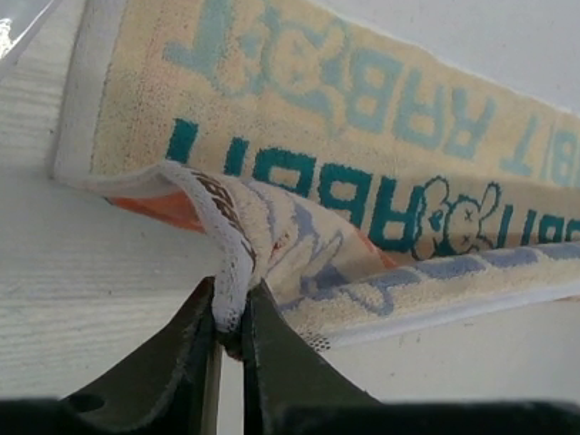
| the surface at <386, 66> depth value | 30.3 cm |
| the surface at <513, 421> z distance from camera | 3.4 cm |
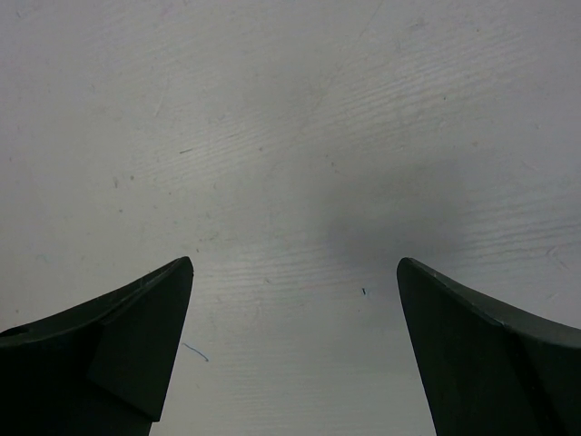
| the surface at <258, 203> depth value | 22.0 cm |
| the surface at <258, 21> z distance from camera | 19.8 cm |
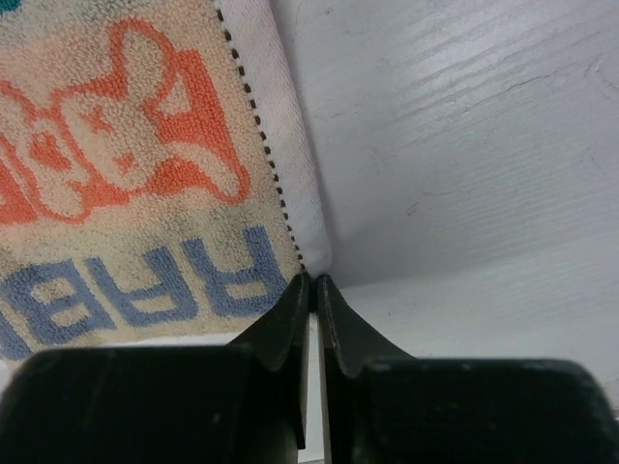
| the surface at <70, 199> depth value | 13.3 cm |
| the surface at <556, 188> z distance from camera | 11.7 cm |
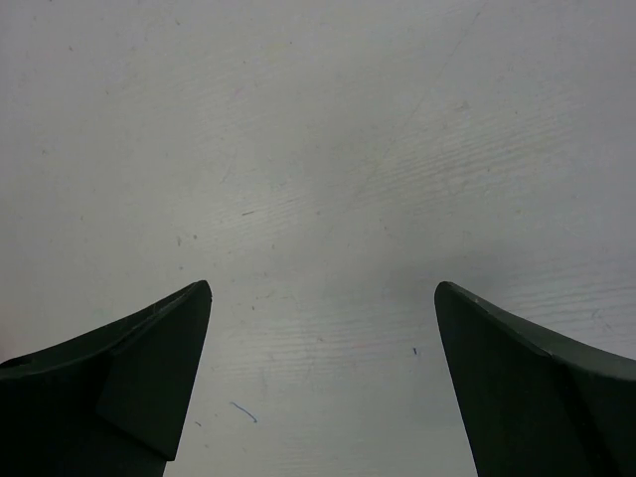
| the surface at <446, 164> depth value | 22.3 cm |
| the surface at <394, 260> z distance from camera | 23.7 cm |
